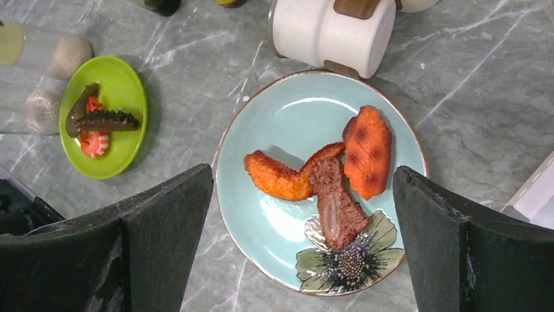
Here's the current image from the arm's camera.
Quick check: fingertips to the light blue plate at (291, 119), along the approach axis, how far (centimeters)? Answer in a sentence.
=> Measured along the approach axis, the fingertips are short of the light blue plate at (291, 119) by 13 centimeters.
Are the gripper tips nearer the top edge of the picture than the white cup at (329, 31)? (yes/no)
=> No.
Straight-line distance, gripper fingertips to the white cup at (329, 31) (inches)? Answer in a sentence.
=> The distance from the fingertips to the white cup at (329, 31) is 5 inches.
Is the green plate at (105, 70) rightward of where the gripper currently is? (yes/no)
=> no
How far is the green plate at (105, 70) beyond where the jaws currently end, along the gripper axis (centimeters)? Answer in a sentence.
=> Along the tool axis, the green plate at (105, 70) sits beyond the tool tip by 24 centimeters.
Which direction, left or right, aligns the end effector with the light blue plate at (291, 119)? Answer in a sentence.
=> With respect to the fingers, the light blue plate at (291, 119) is located on the left.
